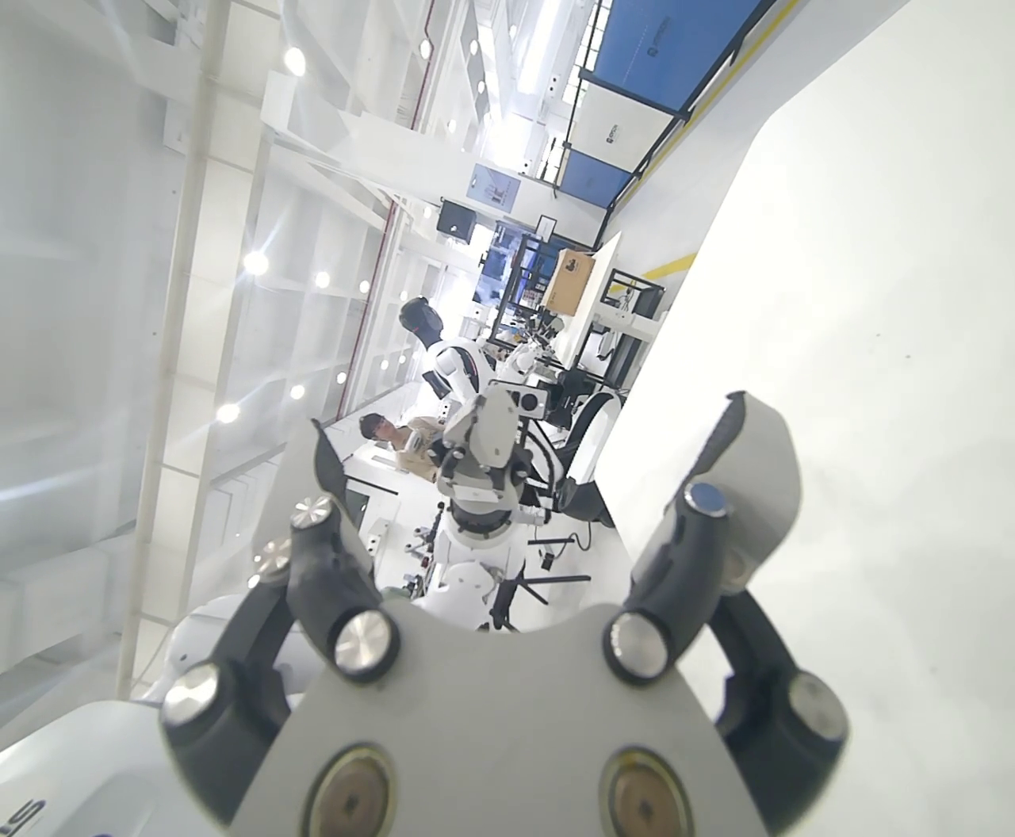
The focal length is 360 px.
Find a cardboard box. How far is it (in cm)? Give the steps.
Pixel: (572, 271)
Edge pixels: (557, 312), (579, 252)
Apparent span = √((579 − 557)² + (312 − 252)²) = 64 px
Real span ≈ 33.4 cm
Distance = focal length × real span ÷ apparent span = 360 × 33.4 ÷ 64 = 187.9 cm
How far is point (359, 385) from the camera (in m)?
5.244
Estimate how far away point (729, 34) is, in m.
2.411
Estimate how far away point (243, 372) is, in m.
3.542
